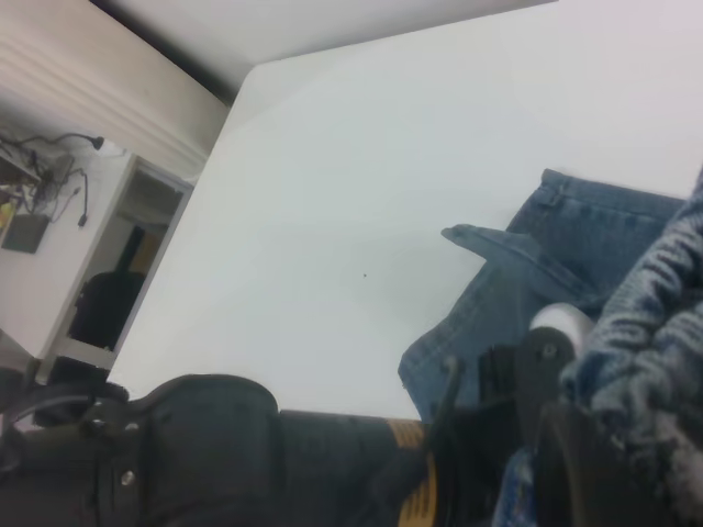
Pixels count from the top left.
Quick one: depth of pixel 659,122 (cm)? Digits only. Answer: 44.0
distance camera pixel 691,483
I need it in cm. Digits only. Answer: 10.2
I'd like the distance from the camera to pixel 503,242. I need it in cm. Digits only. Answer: 46.0
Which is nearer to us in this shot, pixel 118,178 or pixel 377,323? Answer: pixel 377,323
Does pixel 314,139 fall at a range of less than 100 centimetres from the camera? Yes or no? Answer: yes
